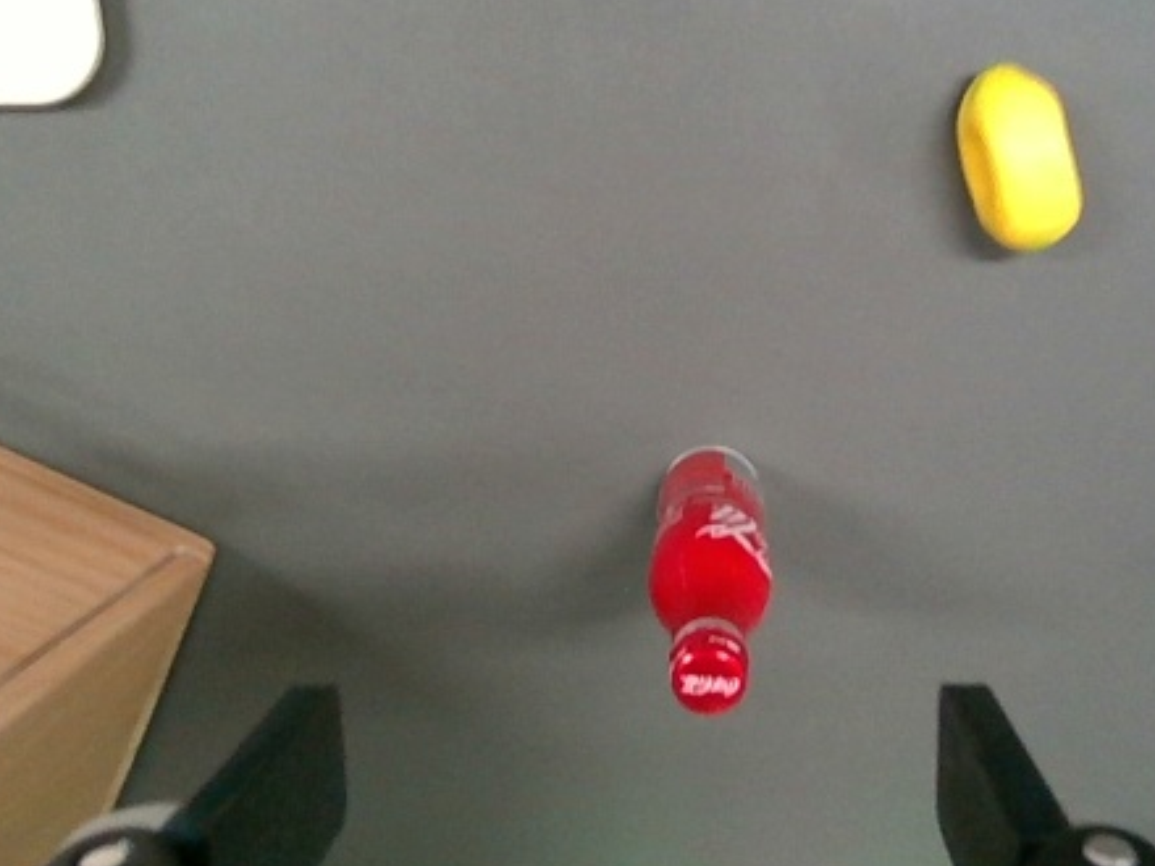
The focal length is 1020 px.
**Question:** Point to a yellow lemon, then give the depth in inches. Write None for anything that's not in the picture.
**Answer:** (1019,158), 17.6 inches

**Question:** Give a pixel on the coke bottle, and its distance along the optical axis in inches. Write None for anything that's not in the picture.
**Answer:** (710,607), 15.6 inches

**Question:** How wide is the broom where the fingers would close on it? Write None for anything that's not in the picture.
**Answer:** None

